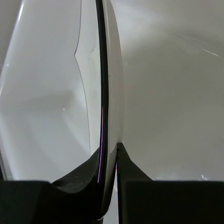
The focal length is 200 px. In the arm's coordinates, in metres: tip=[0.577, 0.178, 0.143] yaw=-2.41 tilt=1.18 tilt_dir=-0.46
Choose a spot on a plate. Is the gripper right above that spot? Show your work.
Plate: pixel (108, 76)
Going straight down, the gripper lands at: (178, 149)
Error right in the image: about 0.036 m (as if seen from straight overhead; perspective puts the point's pixel left of the landing spot)
Error up in the image: about 0.034 m
Image right, in the arm's axes = (cos(yaw), sin(yaw)) = (cos(-2.41), sin(-2.41)) = (-0.744, -0.668)
Image up, in the arm's axes = (-sin(yaw), cos(yaw)) = (0.668, -0.744)
Move = error right * image right + error up * image up = 0.036 * (-0.744, -0.668) + 0.034 * (0.668, -0.744) = (-0.004, -0.049) m
New position = tip + move = (0.577, 0.178) + (-0.004, -0.049) = (0.573, 0.129) m
Distance to move = sqrt((-0.004)^2 + (-0.049)^2) = 0.049 m
Lined up (within 0.02 m)? 0.049 >= 0.02, so no
